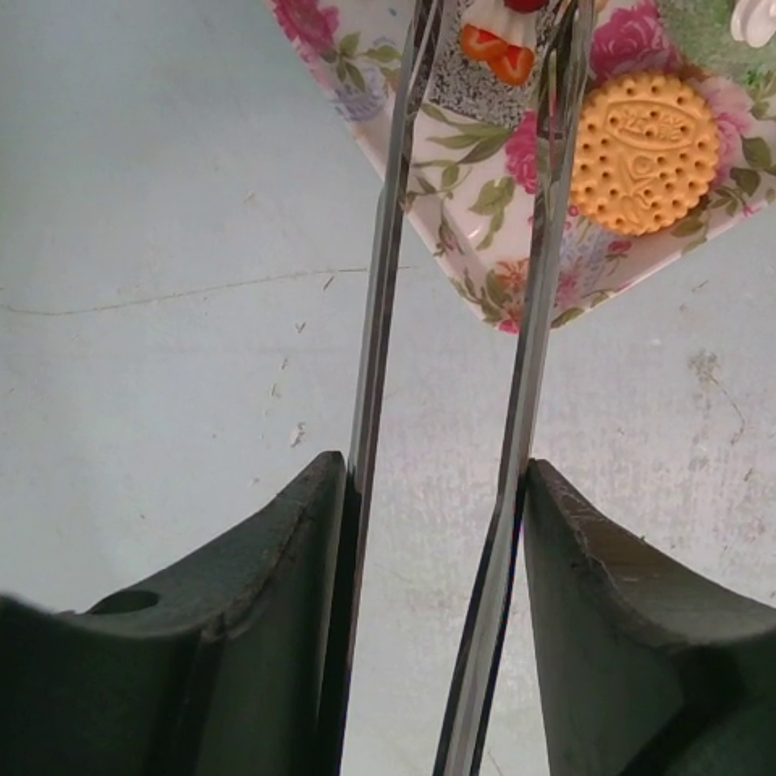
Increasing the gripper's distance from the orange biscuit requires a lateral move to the left.
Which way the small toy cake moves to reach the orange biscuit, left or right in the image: right.
